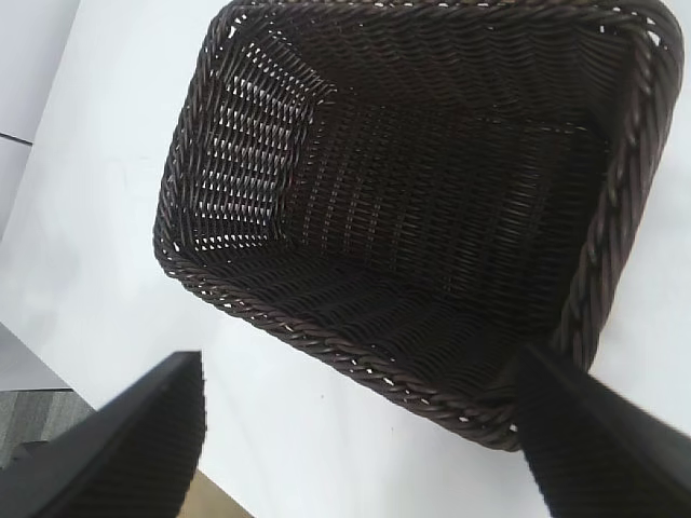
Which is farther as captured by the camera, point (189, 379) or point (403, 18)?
point (403, 18)

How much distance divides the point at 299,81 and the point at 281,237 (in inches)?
4.67

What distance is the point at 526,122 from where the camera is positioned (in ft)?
1.131

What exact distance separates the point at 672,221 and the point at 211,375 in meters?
0.334

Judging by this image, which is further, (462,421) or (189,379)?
(462,421)

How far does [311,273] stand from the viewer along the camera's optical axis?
370 millimetres

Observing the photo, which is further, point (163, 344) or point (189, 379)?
point (163, 344)

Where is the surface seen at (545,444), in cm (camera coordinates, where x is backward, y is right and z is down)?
(-10.6, 3.7, 3.7)

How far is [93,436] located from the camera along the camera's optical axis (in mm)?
85

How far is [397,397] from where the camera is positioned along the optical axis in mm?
250

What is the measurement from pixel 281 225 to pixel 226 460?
179mm

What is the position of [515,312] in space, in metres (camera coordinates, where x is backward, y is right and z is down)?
(-0.322, 0.097, 0.038)

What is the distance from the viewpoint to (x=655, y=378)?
0.283 m

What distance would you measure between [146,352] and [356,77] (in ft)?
0.973

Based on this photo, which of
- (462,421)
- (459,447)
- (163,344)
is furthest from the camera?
(163,344)

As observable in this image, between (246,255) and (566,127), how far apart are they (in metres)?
0.222

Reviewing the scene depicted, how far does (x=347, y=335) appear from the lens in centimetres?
28.2

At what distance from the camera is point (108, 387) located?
1.653 feet

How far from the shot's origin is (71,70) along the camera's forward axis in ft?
2.205

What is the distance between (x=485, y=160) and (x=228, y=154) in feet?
0.589

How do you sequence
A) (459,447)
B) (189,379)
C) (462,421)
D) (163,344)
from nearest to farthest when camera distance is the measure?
(189,379)
(462,421)
(459,447)
(163,344)

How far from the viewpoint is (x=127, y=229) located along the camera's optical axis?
21.39 inches

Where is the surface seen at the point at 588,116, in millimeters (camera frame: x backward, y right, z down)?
(-310, 133, -73)
